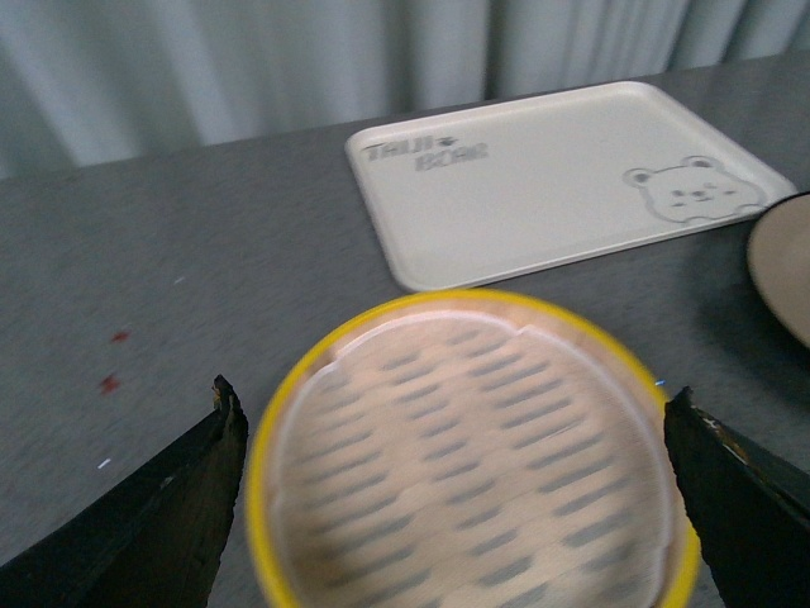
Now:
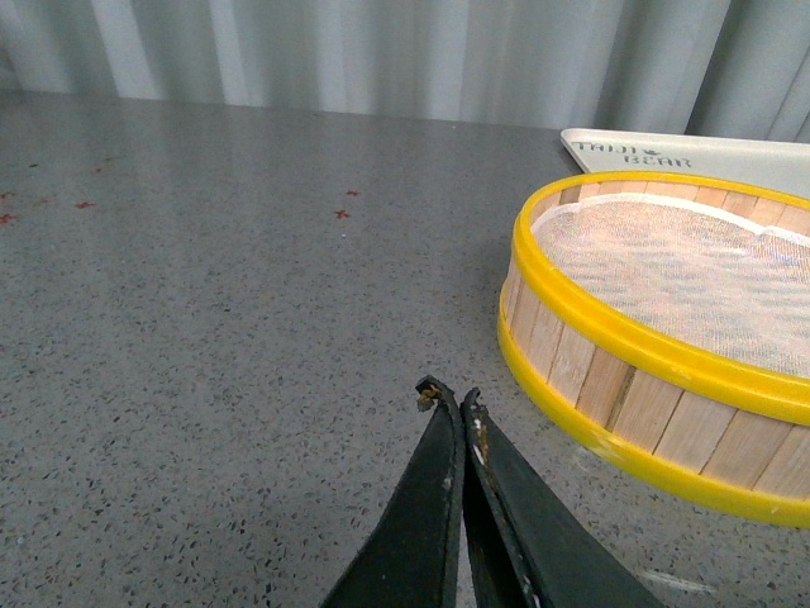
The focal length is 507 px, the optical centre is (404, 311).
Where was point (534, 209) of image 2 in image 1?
[273, 428]
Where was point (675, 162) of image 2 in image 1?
[470, 154]
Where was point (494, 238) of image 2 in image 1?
[276, 372]
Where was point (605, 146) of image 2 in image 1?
[399, 144]
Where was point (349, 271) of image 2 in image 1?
hidden
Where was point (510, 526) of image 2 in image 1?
on the gripper
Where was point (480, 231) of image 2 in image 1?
[261, 363]
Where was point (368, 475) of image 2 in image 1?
out of view
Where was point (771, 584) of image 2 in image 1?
out of view
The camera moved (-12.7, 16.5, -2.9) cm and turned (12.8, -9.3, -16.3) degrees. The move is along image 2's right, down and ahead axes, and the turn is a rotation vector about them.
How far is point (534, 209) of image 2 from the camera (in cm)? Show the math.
Match in image 1: (273, 428)
Lens distortion: small
Corrected for the turn = (273, 428) rotated by (-12.8, 9.3, 16.3) degrees = (306, 515)
Disparity in y = 515 − 209 = 306 px
Pixels from centre = 515 − 311 = 204 px
Depth = (focal length × move down − pixels from centre × move ahead) / disparity = (507 × 16.5 − 204 × (-2.9)) / 306 = (8365.5 − (-591.6)) / 306 = 8957.1 / 306 = 29.3 cm
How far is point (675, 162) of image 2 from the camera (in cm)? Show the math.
Match in image 1: (470, 154)
Lens distortion: small
Corrected for the turn = (470, 154) rotated by (-12.8, 9.3, 16.3) degrees = (577, 303)
Disparity in y = 303 − 162 = 141 px
Pixels from centre = 303 − 311 = -8 px
Depth = (focal length × move down − pixels from centre × move ahead) / disparity = (507 × 16.5 − (-8) × (-2.9)) / 141 = (8365.5 − 23.2) / 141 = 8342.3 / 141 = 59.2 cm
